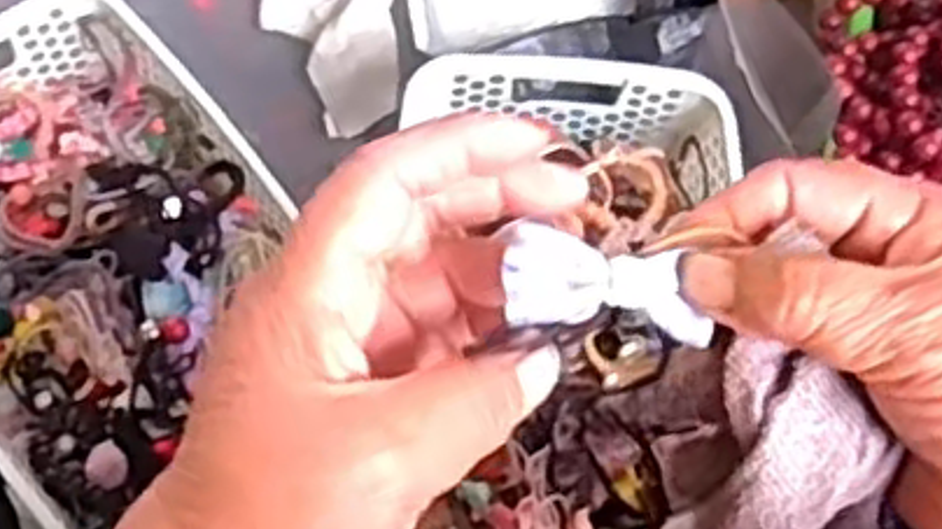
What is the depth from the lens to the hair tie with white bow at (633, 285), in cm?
32.4
